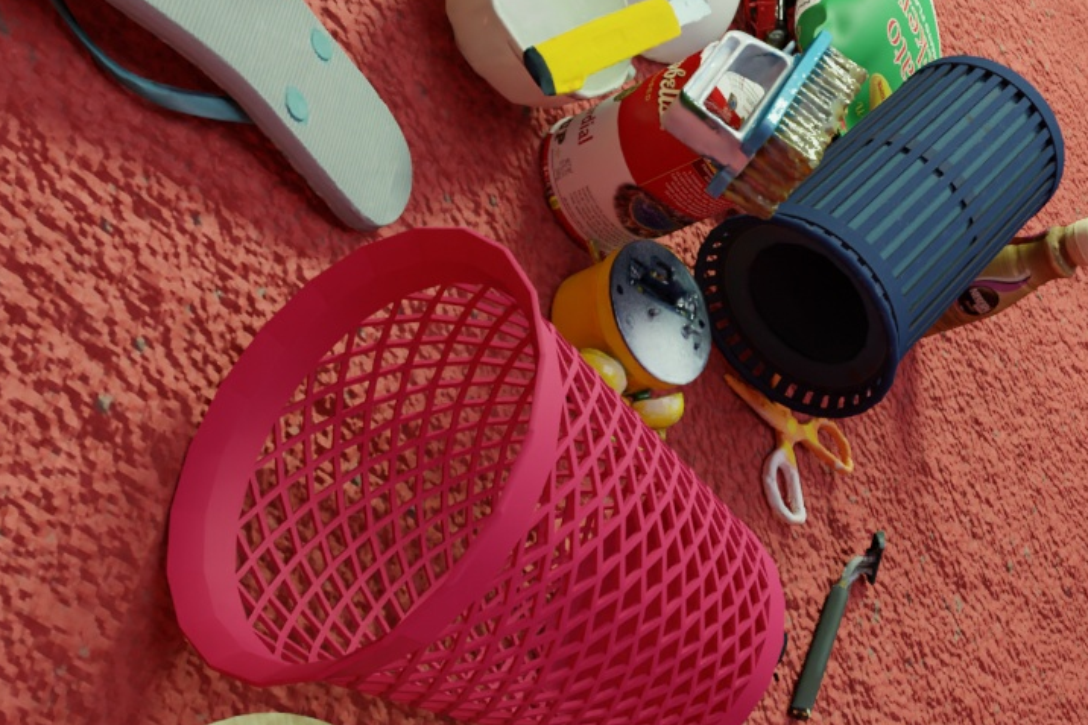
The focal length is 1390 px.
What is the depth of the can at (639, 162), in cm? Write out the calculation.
Edge pixels: (556, 216), (712, 164)
Actual span parallel to the image plane ≈ 9.2 cm
Span in the image = √((712 − 556)² + (216 − 164)²) = 164 px
Distance from the camera = focal length × actual span ÷ span in the image = 1390 × 9.2 ÷ 164 = 78.0 cm
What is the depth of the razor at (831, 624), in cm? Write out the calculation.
Edge pixels: (879, 531), (791, 715)
Actual span parallel to the image plane ≈ 12.7 cm
Span in the image = √((879 − 791)² + (715 − 531)²) = 204 px
Distance from the camera = focal length × actual span ÷ span in the image = 1390 × 12.7 ÷ 204 = 86.5 cm
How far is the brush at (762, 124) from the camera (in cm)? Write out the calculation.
Edge pixels: (826, 31), (711, 196)
Actual span parallel to the image plane ≈ 10.4 cm
Span in the image = √((826 − 711)² + (196 − 31)²) = 201 px
Distance from the camera = focal length × actual span ÷ span in the image = 1390 × 10.4 ÷ 201 = 71.9 cm
